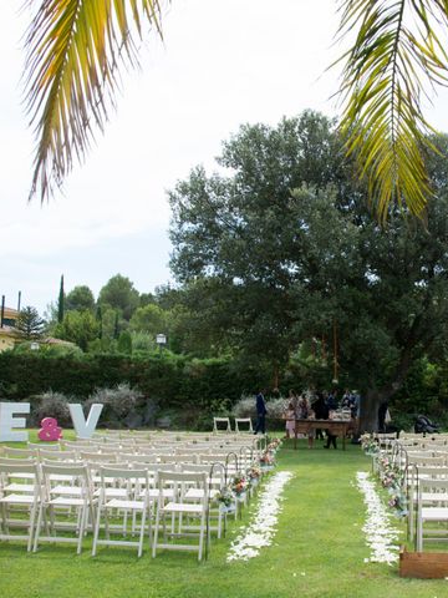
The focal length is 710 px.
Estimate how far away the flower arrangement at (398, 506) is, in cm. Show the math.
Opposite edges: (398, 494), (398, 517)
True span ≈ 27.9 cm
Span in the image = 517 − 494 = 23 px
Depth = focal length × true span ÷ span in the image = 710 × 27.9 ÷ 23 = 861.3 cm
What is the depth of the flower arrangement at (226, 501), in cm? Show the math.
Opposite edges: (221, 488), (232, 512)
True span ≈ 31.3 cm
Span in the image = √((232 − 221)² + (512 − 488)²) = 26 px
Depth = focal length × true span ÷ span in the image = 710 × 31.3 ÷ 26 = 854.7 cm
